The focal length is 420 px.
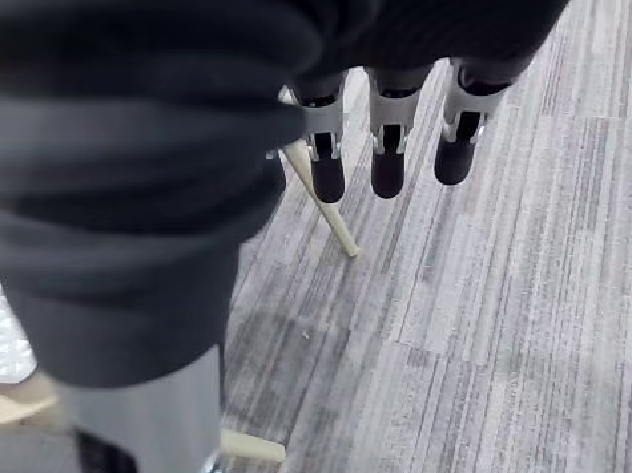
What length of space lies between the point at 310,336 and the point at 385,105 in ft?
1.660

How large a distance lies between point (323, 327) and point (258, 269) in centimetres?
16.2

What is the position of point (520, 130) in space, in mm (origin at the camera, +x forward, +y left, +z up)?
(686, -331, 170)

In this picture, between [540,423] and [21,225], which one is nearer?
[21,225]

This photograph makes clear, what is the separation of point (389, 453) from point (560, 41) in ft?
2.440

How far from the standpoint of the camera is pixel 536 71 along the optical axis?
0.740 m

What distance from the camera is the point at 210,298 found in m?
0.065

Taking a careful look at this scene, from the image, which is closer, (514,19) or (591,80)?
(514,19)

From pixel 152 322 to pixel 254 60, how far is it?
0.039 metres

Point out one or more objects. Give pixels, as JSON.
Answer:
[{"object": "chair leg", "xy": [326, 206]}]

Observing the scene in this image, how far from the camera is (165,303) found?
6.0 cm

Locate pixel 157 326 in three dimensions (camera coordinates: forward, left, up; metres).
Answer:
(0.061, 0.023, -0.013)

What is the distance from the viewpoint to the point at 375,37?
0.081 m

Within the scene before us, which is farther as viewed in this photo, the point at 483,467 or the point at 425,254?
the point at 425,254

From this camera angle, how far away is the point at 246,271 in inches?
27.91

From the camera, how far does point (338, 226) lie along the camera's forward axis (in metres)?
0.592

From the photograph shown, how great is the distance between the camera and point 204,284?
0.063 meters

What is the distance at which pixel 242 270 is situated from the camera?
2.334 feet
